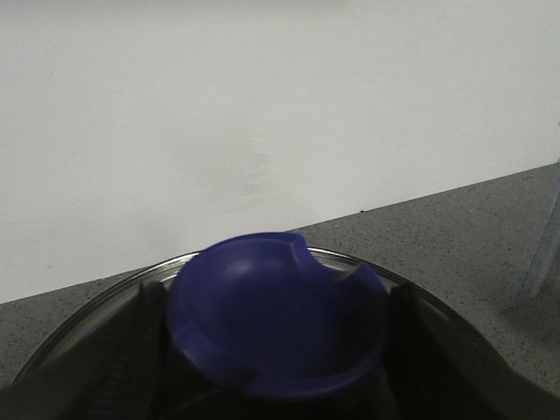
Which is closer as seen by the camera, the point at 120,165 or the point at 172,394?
the point at 172,394

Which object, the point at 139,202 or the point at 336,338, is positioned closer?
the point at 336,338

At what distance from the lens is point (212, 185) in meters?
0.405

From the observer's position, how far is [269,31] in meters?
0.365

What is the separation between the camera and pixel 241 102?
38.0 centimetres

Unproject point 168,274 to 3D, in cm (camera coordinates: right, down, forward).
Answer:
(-5.0, 3.6, 19.2)

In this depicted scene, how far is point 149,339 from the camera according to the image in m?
0.093

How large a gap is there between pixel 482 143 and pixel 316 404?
20.01 inches

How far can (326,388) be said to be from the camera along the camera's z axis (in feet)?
0.310

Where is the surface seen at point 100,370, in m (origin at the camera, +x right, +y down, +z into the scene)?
(-0.029, 0.029, 0.071)

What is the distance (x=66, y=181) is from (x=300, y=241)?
0.892 feet

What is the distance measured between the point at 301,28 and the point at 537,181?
16.43 inches

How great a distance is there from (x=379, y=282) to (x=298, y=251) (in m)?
0.027

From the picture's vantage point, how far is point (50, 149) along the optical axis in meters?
0.329

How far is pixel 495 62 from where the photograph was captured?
0.489 meters

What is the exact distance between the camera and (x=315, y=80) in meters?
0.402

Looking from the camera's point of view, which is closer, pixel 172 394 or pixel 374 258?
pixel 172 394
